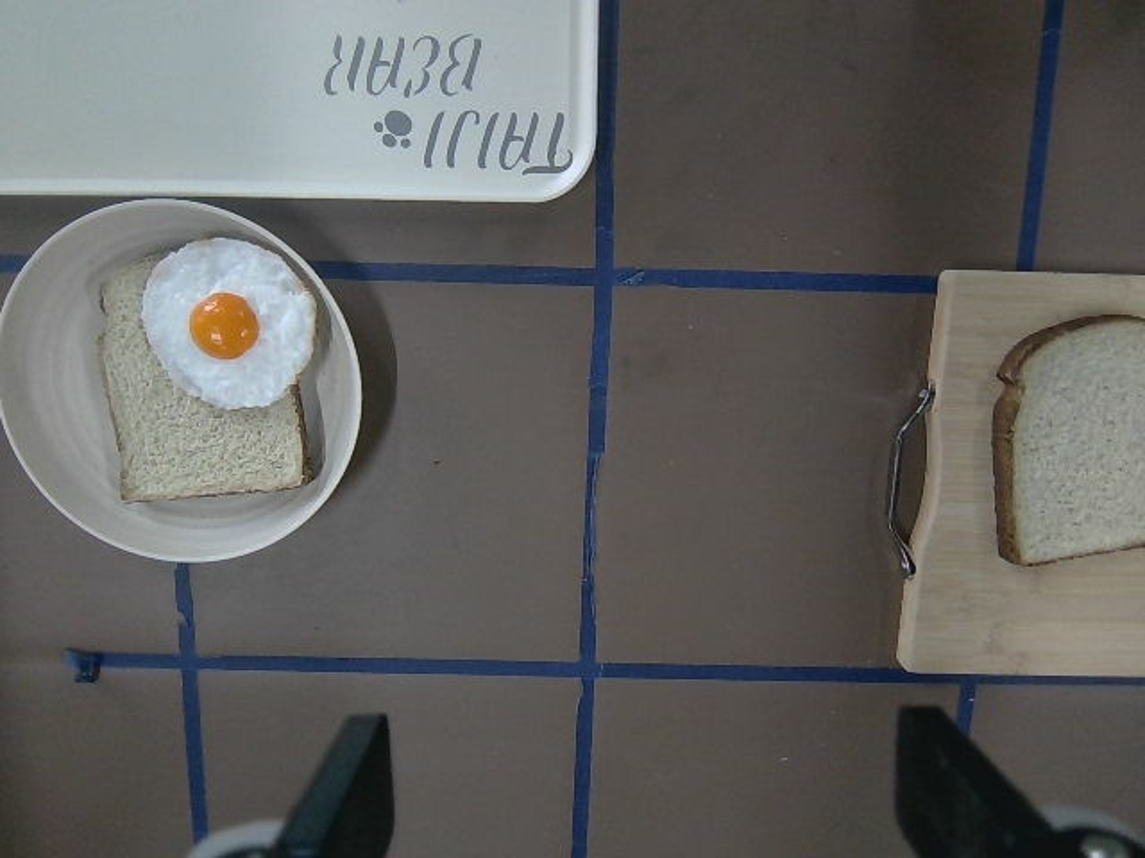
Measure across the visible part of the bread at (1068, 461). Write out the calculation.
Actual size ≈ 13.4 cm
Opposite edges: (1068, 322), (1068, 556)
Size in pixels = 556 − 322 = 234 px
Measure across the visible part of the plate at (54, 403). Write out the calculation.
Actual size ≈ 19.9 cm
Opposite edges: (180, 201), (180, 560)
Size in pixels = 560 − 201 = 359 px
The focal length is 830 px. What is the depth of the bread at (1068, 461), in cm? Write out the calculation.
Distance from the camera = focal length × actual size / size in pixels = 830 × 13.4 / 234 = 47.5 cm
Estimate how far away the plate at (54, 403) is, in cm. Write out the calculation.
Distance from the camera = focal length × actual size / size in pixels = 830 × 19.9 / 359 = 46.0 cm
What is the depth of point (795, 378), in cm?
47.7
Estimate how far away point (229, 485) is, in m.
0.465
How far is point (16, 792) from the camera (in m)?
0.522
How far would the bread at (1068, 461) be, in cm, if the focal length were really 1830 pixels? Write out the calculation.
Distance from the camera = focal length × actual size / size in pixels = 1830 × 13.4 / 234 = 104.8 cm
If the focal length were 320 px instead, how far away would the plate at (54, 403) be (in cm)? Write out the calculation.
Distance from the camera = focal length × actual size / size in pixels = 320 × 19.9 / 359 = 17.7 cm
